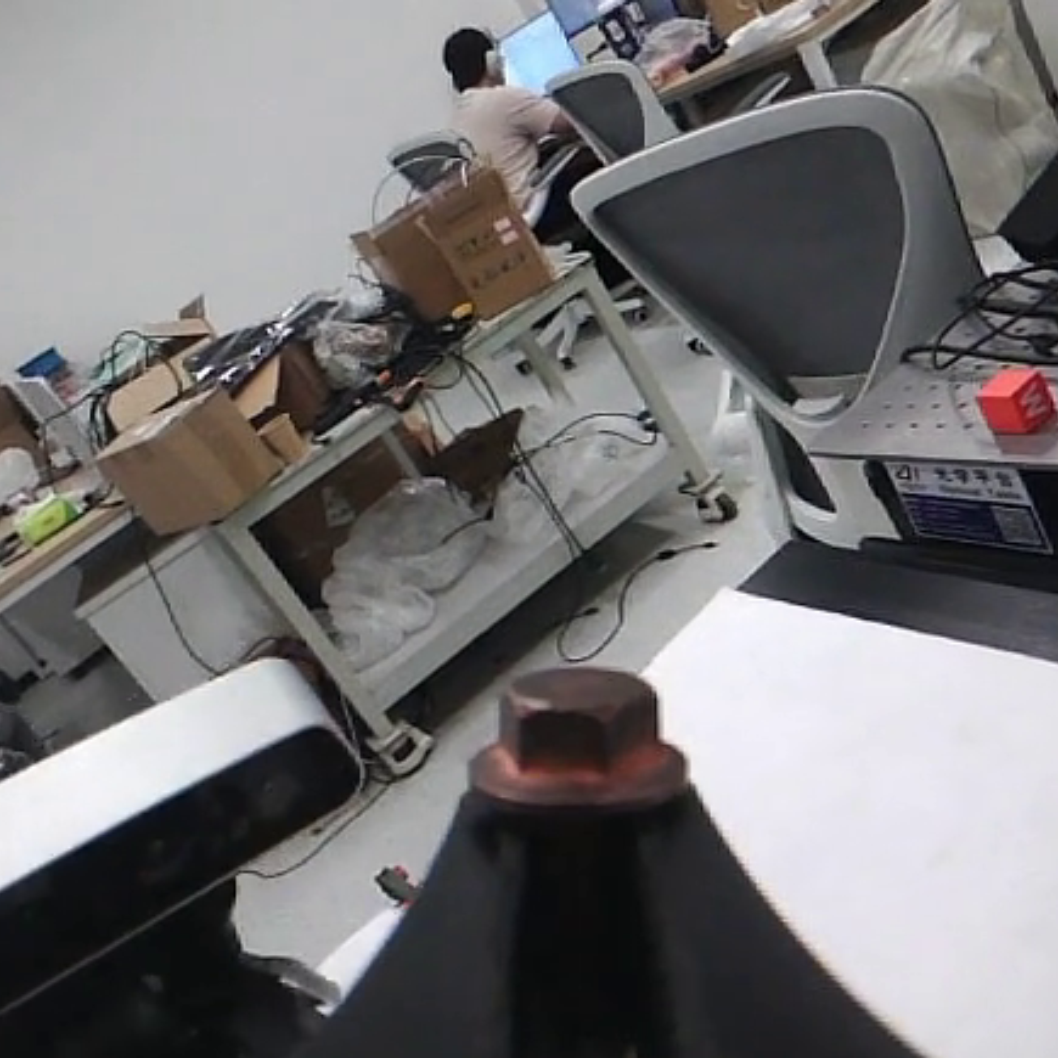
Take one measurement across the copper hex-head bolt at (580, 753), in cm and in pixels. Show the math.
Real size ≈ 1.3 cm
Edge pixels: (579, 805), (583, 669)
Size in the image = √((583 − 579)² + (805 − 669)²) = 136 px
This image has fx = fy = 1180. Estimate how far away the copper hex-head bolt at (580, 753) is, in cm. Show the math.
Distance from the camera = focal length × real size / size in the image = 1180 × 1.3 / 136 = 11.3 cm
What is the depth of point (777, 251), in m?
1.317
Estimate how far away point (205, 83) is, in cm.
403.1
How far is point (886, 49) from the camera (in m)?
3.293
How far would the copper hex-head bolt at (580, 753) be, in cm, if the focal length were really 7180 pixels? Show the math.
Distance from the camera = focal length × real size / size in the image = 7180 × 1.3 / 136 = 68.6 cm
